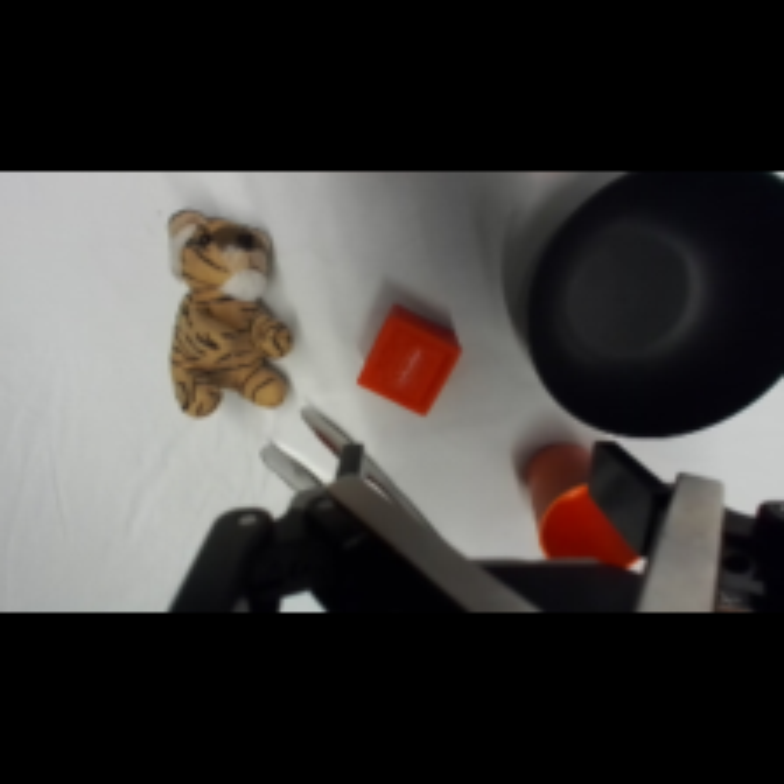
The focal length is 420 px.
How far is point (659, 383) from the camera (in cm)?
32.2
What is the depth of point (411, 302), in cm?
33.3
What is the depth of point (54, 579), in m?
0.447
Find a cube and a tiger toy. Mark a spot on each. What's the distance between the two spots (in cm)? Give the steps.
Cube: pixel (411, 358), depth ≈ 30.0 cm
Tiger toy: pixel (222, 309), depth ≈ 30.4 cm
Difference in the image plane ≈ 14.0 cm
Depth difference = 30.4 − 30.0 = 0.4 cm
Distance = √(difference in the image plane² + depth difference²) = √(14.0² + 0.4²) = 14.0 cm
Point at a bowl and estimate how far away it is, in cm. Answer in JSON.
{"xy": [663, 302], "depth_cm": 32.0}
